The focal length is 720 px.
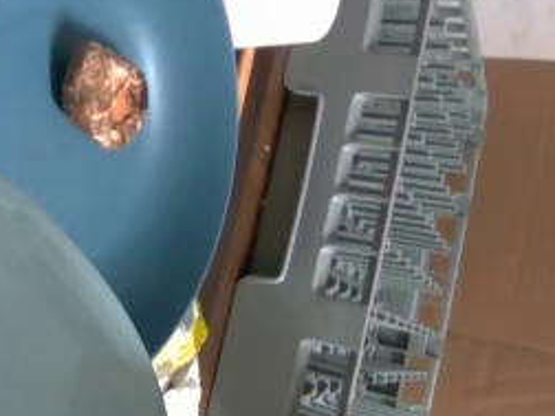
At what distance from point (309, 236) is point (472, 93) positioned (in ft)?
1.457

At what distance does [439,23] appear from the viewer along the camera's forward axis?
2.356ft

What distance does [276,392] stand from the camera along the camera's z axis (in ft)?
1.744

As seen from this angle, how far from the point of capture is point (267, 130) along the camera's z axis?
1.814ft

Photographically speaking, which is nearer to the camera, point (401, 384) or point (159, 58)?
point (159, 58)

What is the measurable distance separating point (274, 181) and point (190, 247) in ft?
0.676

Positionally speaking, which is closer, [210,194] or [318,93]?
[210,194]

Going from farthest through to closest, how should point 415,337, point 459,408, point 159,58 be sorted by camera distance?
point 459,408
point 415,337
point 159,58

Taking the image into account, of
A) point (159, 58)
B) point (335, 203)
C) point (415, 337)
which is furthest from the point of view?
point (415, 337)

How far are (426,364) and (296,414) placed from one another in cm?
48.9

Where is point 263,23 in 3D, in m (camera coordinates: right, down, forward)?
(-0.008, -0.093, 0.361)

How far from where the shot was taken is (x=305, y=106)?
57.0 centimetres

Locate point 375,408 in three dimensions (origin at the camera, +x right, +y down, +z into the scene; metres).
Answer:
(0.118, 0.251, 0.930)

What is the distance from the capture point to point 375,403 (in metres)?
0.936

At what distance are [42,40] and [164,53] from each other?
0.076 metres

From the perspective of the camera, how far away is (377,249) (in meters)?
0.534

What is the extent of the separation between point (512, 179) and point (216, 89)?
81.0 cm

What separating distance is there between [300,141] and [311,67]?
59 mm

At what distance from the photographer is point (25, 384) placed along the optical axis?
6.4 centimetres

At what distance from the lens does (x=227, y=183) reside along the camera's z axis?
0.377m

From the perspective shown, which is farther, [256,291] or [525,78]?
[525,78]

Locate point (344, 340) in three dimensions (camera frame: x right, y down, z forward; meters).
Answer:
(0.045, 0.094, 0.527)

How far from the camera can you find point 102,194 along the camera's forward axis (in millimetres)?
344
